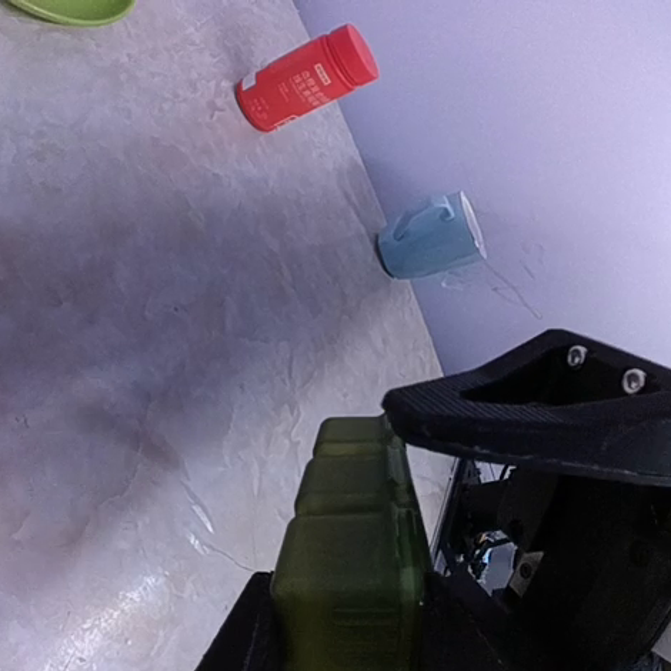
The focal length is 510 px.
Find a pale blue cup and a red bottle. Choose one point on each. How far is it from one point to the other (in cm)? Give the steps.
Pale blue cup: at (433, 239), depth ~ 53.0 cm
Red bottle: at (334, 63), depth ~ 33.9 cm
Difference across the image ~ 14.3 cm
Depth difference = 53.0 - 33.9 = 19.1 cm
Straight-line distance = sqrt(difference across the image**2 + depth difference**2) = sqrt(14.3**2 + 19.1**2) = 23.9 cm
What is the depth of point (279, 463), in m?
0.299
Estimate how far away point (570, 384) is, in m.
0.123
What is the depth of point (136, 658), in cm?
16.8
